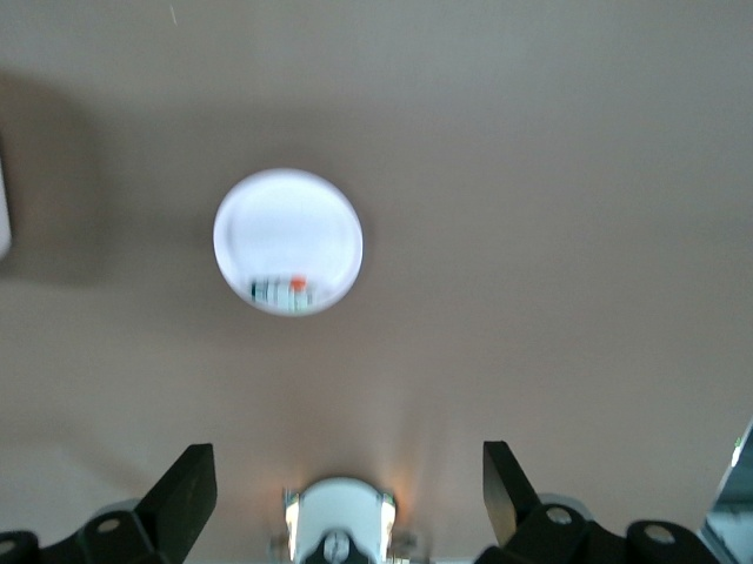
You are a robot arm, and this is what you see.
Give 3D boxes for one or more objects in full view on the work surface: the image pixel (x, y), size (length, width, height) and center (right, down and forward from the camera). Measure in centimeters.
- white round plate: [288, 242], [18.0, 17.7, 3.3], [-11.0, -4.7, 57.0] cm

